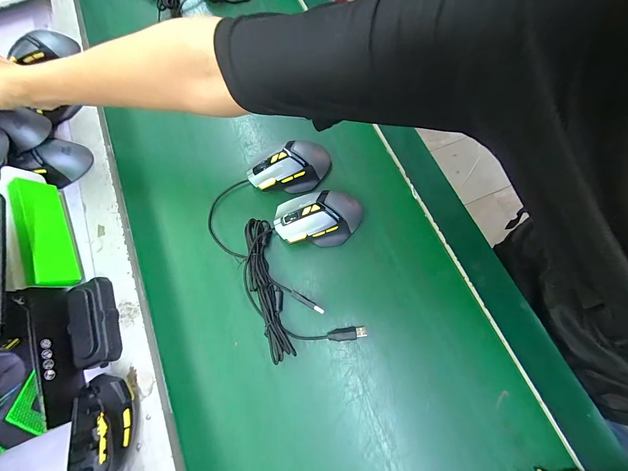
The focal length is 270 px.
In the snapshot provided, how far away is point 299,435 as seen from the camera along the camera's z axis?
0.302 metres

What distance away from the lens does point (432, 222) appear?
373 mm

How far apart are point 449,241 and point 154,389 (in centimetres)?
42.0

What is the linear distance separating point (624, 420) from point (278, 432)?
41.1 cm

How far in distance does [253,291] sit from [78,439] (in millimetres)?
240

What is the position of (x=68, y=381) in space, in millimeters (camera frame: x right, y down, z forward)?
(-300, 180, 325)

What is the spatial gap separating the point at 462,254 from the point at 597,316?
16.7 centimetres

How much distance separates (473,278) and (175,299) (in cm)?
39.2

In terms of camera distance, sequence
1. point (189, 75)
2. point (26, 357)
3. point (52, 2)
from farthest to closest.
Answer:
point (52, 2) > point (26, 357) > point (189, 75)

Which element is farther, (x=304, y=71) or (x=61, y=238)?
(x=61, y=238)

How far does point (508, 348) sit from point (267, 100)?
38.2 centimetres

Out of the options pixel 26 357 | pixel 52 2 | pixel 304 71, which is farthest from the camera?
pixel 52 2

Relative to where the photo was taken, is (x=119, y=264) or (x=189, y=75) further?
(x=119, y=264)

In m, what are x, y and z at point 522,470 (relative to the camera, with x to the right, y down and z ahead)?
(0.221, 0.250, 0.282)

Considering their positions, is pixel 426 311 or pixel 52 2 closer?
pixel 426 311

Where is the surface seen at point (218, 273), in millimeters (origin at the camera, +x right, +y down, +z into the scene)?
(-130, 52, 361)

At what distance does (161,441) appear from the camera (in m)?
0.304

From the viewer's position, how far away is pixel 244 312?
0.344 m

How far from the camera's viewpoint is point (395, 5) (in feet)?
0.504

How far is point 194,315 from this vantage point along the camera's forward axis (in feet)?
1.137

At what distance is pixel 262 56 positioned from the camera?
211mm

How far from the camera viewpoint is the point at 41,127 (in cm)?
38.6

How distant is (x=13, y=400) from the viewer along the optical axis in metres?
0.273
